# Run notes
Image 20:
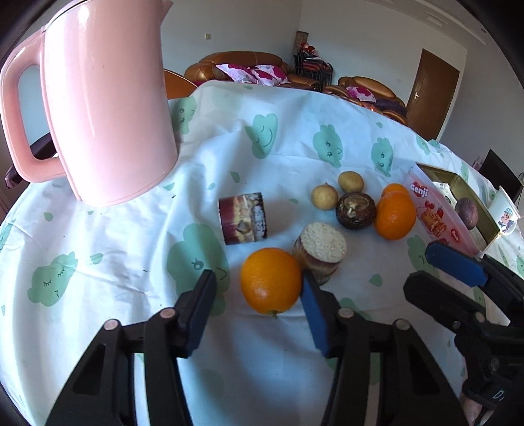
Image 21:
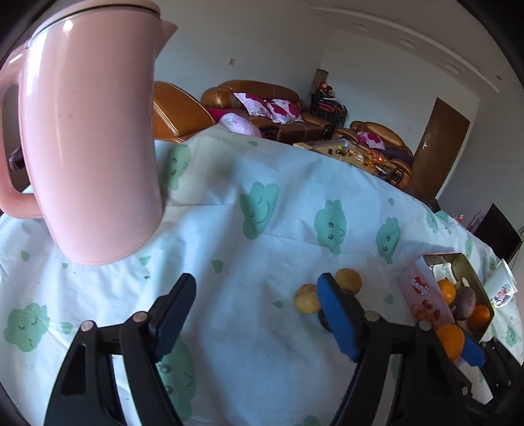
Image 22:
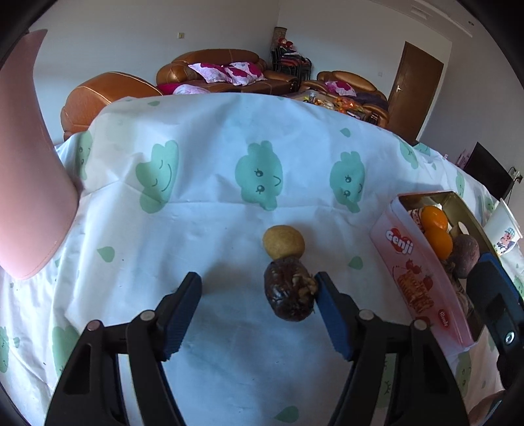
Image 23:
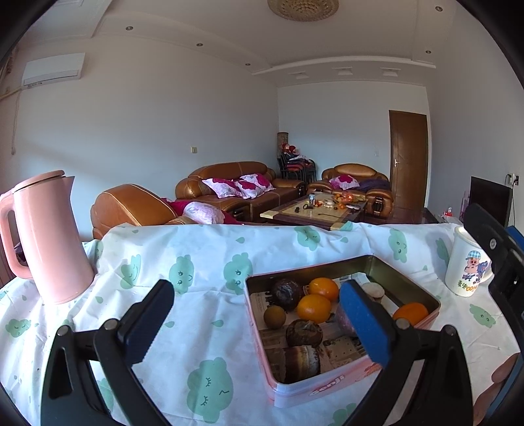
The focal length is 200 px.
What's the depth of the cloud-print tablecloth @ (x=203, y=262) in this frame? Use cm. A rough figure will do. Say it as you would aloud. thirty centimetres
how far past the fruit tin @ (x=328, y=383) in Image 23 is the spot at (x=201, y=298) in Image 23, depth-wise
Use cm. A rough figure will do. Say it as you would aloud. fifteen centimetres
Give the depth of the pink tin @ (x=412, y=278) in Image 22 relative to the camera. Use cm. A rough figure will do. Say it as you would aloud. twelve centimetres
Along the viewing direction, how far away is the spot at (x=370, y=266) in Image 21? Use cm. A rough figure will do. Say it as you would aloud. twenty-one centimetres
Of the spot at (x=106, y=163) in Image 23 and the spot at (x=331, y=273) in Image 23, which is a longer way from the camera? the spot at (x=106, y=163) in Image 23
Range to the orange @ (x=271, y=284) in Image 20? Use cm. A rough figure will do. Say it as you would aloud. ten centimetres
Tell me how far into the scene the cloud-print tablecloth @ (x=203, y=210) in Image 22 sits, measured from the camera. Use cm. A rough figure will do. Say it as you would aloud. sixteen centimetres
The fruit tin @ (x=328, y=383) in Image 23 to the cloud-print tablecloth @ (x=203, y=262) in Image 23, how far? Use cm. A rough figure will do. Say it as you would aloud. twenty-five centimetres
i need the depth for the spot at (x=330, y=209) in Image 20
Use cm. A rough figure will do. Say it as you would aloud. seventeen centimetres
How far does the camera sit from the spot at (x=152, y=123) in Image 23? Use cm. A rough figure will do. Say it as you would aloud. two hundred seven centimetres
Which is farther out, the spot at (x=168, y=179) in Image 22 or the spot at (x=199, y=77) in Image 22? the spot at (x=199, y=77) in Image 22
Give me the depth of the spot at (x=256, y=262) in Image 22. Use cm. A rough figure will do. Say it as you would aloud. fourteen centimetres
